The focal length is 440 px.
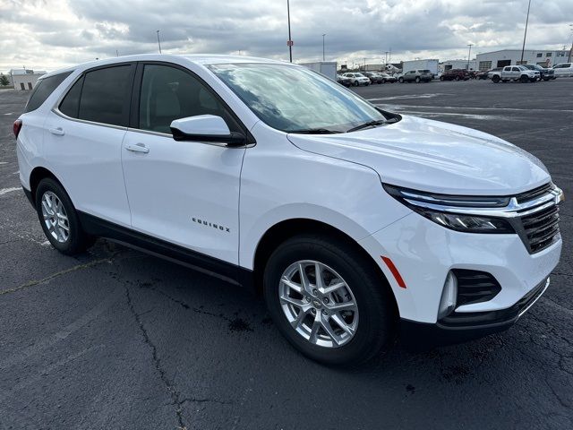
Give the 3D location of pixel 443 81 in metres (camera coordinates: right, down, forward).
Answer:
(21.63, -18.42, 60.94)

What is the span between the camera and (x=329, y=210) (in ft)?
7.63

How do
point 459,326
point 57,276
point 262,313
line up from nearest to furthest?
point 459,326 < point 262,313 < point 57,276

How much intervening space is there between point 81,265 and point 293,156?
284cm

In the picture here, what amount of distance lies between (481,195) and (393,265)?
55 centimetres

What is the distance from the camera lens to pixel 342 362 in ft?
8.58

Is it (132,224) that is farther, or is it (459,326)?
(132,224)

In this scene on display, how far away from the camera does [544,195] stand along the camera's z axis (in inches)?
96.7

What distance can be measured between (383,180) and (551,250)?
3.50 ft

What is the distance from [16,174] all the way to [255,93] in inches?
292

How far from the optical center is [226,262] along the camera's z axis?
2963mm

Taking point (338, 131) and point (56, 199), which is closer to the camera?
point (338, 131)

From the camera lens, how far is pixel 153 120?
3.37m

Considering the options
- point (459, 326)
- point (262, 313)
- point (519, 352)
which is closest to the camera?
point (459, 326)

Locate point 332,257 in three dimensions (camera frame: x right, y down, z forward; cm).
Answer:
(25, 23, 241)

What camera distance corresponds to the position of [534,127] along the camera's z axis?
1223cm

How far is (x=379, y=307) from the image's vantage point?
234cm

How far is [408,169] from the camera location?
2.25 meters

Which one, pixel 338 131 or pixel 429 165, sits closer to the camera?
pixel 429 165

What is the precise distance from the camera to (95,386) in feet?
8.61

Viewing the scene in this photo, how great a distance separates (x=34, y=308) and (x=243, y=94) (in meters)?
2.39

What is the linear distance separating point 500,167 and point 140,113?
2574mm

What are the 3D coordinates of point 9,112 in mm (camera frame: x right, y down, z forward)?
(-15923, -5891, 25438)
